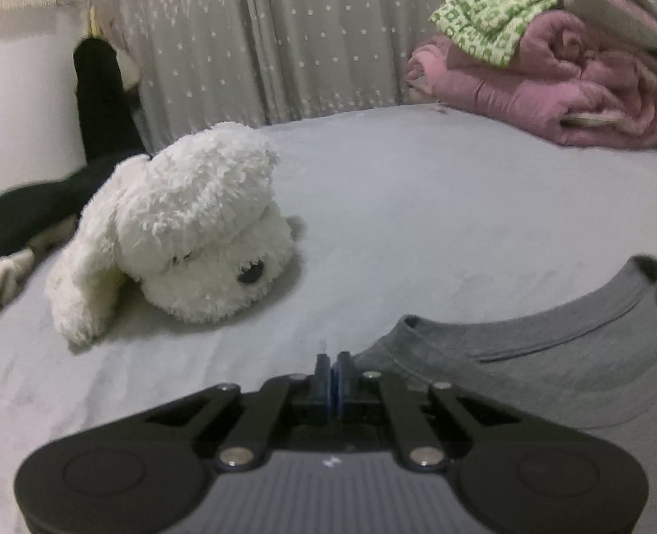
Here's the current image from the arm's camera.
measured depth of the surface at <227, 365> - 6.4 inches.
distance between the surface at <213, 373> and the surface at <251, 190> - 4.2 inches.
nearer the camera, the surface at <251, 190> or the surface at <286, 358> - The surface at <286, 358>.
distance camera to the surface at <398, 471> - 2.1 inches.
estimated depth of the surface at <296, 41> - 60.9 inches.
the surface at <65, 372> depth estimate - 6.6 inches.
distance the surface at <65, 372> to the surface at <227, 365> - 5.4 inches.
